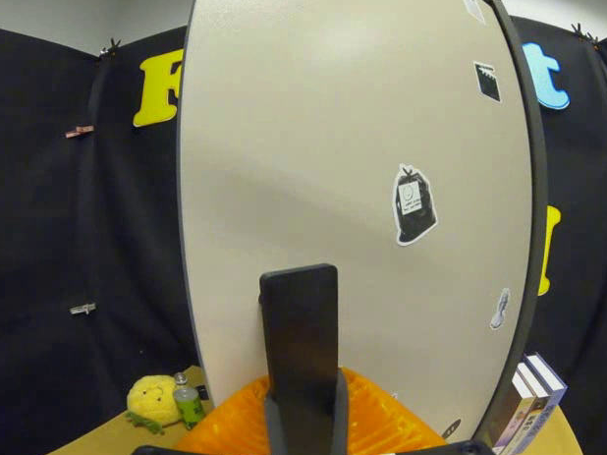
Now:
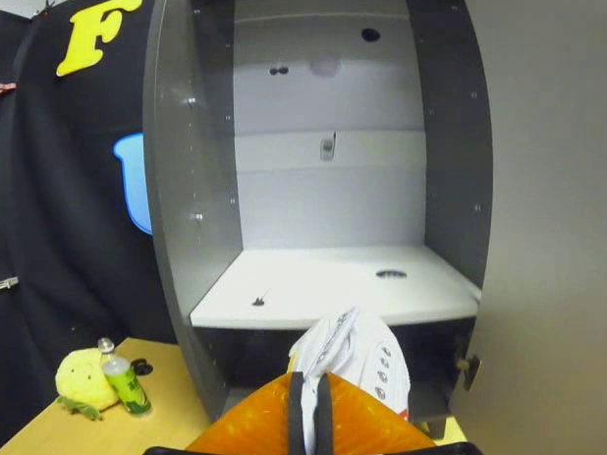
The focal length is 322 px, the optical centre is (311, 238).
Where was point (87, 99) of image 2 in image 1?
[165, 153]
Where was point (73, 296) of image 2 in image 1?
[146, 324]
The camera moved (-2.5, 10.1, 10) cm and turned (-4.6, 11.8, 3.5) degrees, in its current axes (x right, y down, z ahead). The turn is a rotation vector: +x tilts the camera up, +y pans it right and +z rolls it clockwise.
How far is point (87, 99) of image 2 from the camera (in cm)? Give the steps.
Match in image 1: (165, 153)
Lens distortion: too large to triangulate
Depth ≈ 63.0 cm
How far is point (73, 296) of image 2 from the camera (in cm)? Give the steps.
Match in image 1: (146, 324)
Lens distortion: too large to triangulate
Depth ≈ 70.9 cm
